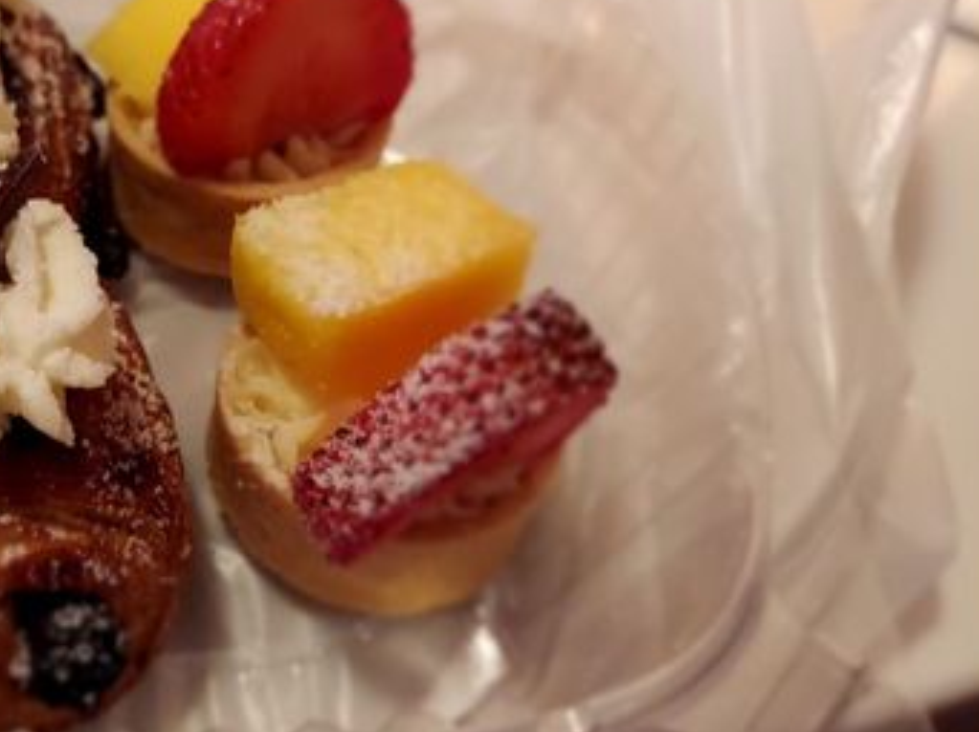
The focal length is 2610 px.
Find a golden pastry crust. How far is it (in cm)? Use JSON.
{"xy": [282, 532], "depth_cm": 30.1}
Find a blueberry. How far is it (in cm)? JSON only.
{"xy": [67, 647], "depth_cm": 28.0}
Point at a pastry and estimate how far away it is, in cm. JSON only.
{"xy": [391, 388], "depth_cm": 28.0}
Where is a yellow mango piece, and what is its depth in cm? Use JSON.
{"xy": [374, 274], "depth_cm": 28.5}
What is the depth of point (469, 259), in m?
0.287
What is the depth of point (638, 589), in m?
0.301
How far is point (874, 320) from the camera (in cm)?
28.5
